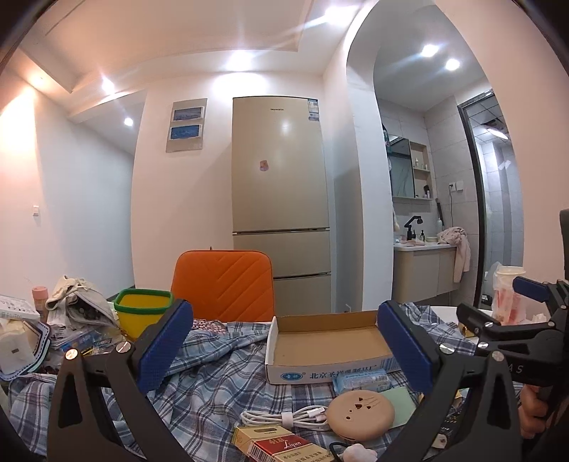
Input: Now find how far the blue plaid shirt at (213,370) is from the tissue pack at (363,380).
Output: approximately 0.237 m
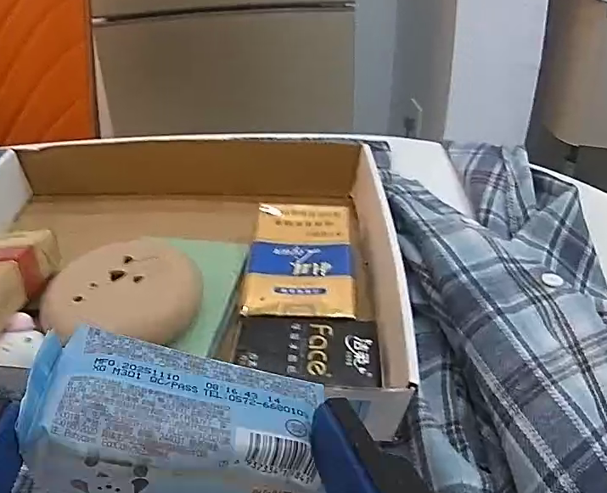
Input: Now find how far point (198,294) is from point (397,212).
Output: approximately 0.127 m
